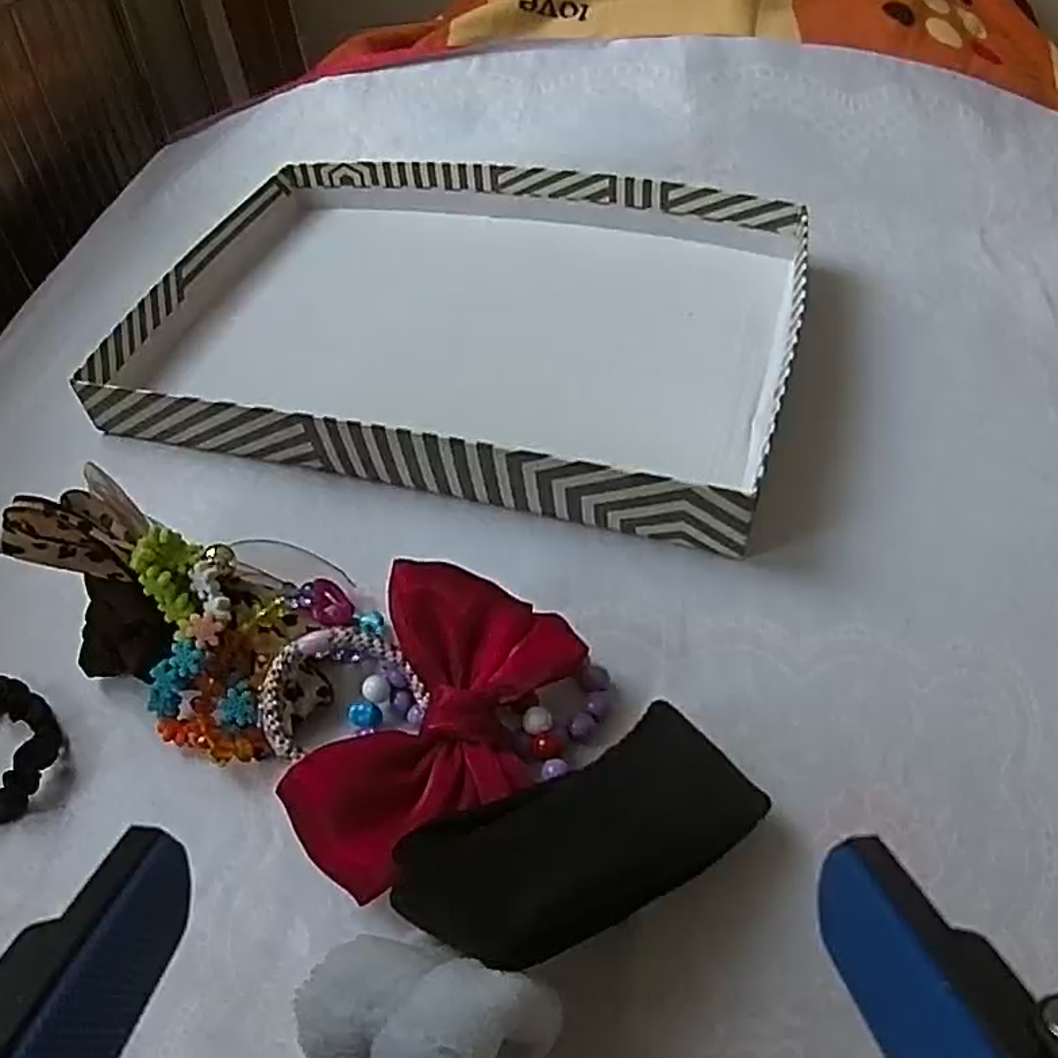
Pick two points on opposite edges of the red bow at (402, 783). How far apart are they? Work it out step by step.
Physical size ≈ 10.7 cm
Opposite edges: (347, 889), (504, 591)
Size in the image = sqrt((504 - 347)^2 + (889 - 591)^2) = 337 px
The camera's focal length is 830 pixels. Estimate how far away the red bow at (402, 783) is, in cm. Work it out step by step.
Distance from the camera = focal length * physical size / size in the image = 830 * 10.7 / 337 = 26.4 cm
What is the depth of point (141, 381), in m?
0.41
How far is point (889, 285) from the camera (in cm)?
39.9
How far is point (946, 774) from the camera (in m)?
0.25
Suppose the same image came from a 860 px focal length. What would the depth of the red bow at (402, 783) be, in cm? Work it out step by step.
Distance from the camera = focal length * physical size / size in the image = 860 * 10.7 / 337 = 27.3 cm
